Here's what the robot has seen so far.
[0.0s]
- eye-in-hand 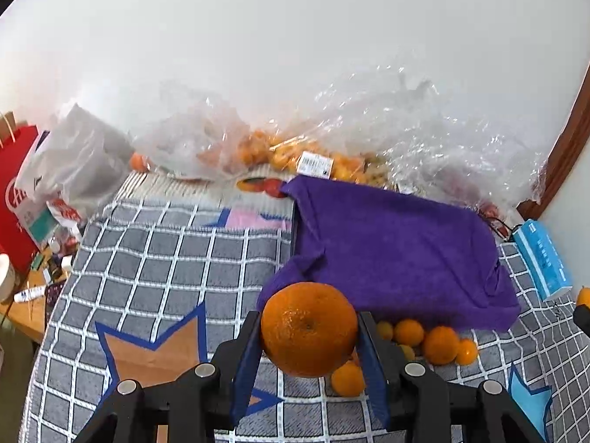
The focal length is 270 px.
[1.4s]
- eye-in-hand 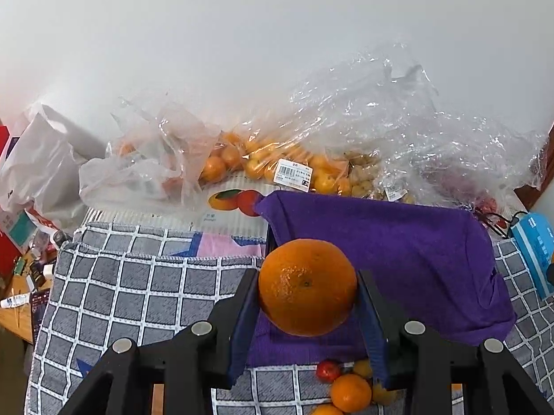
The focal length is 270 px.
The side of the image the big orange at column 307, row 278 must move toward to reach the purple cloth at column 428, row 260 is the right.
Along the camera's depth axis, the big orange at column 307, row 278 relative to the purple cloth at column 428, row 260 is closer.
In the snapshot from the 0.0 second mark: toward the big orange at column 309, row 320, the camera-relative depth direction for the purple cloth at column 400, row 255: closer
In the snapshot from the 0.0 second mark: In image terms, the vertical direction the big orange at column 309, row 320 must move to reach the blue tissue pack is up.
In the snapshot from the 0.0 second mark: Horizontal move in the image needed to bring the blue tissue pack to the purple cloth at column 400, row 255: left.
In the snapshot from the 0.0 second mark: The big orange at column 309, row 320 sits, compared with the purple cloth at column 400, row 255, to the left in the photo.
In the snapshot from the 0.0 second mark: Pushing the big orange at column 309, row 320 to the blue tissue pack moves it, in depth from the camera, farther
